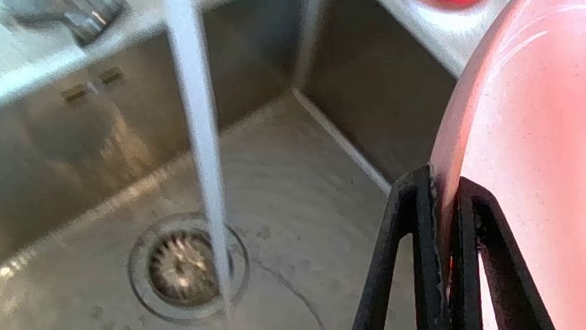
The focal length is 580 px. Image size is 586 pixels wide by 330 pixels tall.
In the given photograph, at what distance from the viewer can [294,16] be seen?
2.043ft

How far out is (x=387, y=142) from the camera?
654mm

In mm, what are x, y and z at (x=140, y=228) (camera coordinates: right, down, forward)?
(-158, 68, 639)

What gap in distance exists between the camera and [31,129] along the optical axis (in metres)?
0.487

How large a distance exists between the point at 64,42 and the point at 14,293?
26.8 cm

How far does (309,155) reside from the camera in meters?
0.706

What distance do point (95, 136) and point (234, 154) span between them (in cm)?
18.3

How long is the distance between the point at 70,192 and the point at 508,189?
489 mm

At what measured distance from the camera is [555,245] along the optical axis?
0.638 ft

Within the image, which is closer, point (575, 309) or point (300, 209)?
point (575, 309)

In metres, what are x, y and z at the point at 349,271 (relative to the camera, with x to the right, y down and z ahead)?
(0.065, 0.120, 0.641)

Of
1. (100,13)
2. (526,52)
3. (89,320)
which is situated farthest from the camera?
(89,320)

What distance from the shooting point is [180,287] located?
613 millimetres

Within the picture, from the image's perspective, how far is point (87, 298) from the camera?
23.49 inches

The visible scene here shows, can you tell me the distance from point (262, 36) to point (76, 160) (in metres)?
0.213

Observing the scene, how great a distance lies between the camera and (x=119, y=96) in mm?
530

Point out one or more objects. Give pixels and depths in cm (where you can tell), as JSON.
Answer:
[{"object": "stream", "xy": [196, 110]}, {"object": "drain", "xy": [183, 265], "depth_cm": 62.4}]

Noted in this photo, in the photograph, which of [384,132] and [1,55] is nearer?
[1,55]
